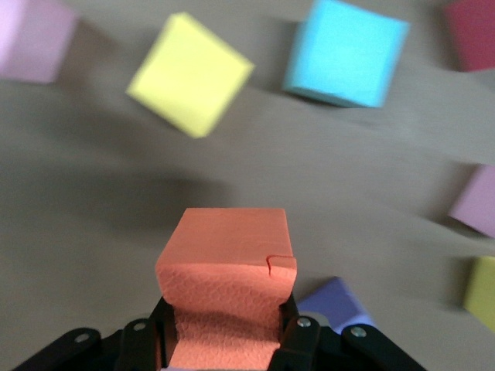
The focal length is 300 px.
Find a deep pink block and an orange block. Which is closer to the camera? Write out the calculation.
Deep pink block: at (469, 17), depth ≈ 24.1 cm
Orange block: at (226, 264), depth ≈ 12.0 cm
Compare the depths: 12.0 < 24.1
Answer: orange block
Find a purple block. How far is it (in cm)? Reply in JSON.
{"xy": [36, 27], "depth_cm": 21.6}
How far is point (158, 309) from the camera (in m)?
0.129
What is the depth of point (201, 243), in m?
0.138
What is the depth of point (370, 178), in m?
0.289
